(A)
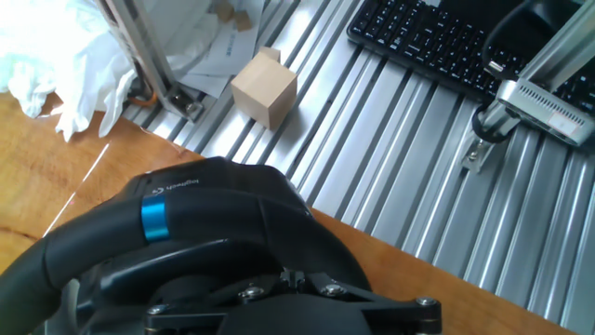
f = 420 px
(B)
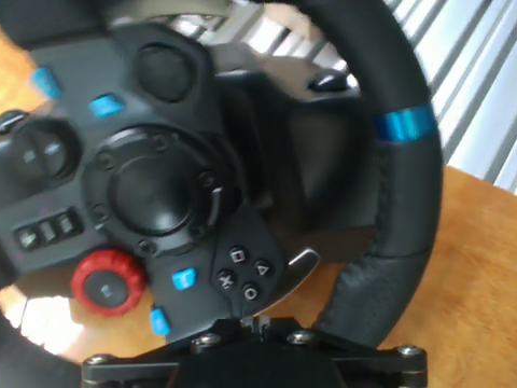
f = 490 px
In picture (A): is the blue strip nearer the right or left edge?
Left
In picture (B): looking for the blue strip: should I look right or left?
Right
